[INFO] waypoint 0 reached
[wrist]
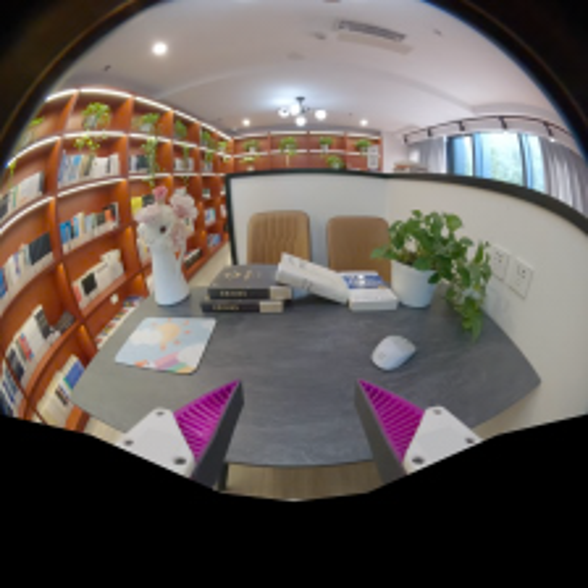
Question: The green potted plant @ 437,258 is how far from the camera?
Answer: ~19.3 in.

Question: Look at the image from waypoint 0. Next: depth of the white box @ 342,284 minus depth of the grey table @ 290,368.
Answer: ~9.5 in.

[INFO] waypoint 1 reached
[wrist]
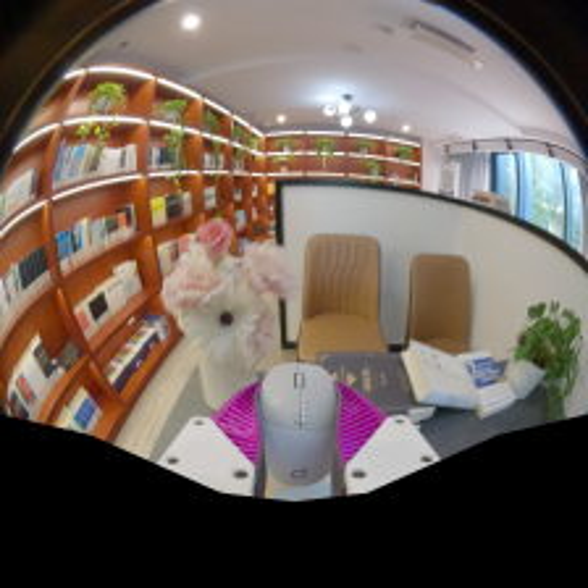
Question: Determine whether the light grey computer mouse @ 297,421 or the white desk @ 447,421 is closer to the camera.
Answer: The light grey computer mouse.

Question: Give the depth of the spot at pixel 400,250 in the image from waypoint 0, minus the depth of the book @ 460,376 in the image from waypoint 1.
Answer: 7.9 in.

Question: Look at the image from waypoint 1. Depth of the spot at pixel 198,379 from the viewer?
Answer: ~19.6 in.

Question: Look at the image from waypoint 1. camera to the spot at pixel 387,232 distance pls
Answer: ~47.9 in.

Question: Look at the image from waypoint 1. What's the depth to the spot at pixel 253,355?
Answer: ~12.0 in.

